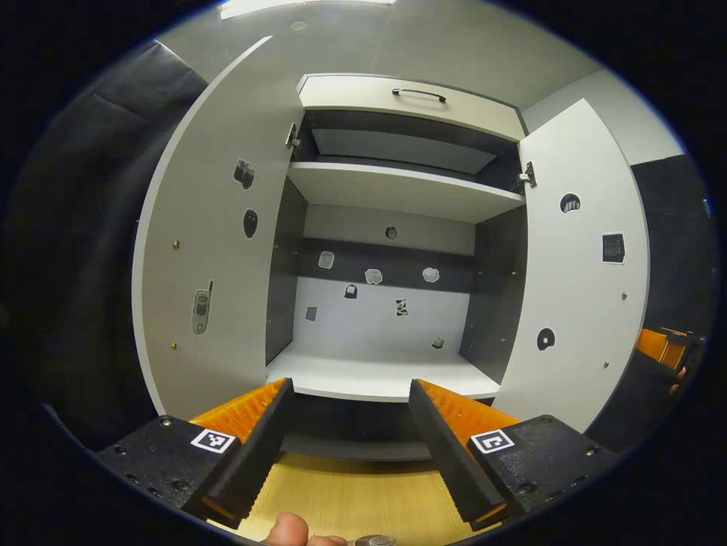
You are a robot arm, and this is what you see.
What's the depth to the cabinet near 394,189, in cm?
46.5
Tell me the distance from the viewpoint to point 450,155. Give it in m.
0.540
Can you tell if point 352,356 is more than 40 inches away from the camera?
nope
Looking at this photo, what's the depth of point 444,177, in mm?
389
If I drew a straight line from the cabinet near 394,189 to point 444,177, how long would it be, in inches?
4.4
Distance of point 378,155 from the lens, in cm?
60.4
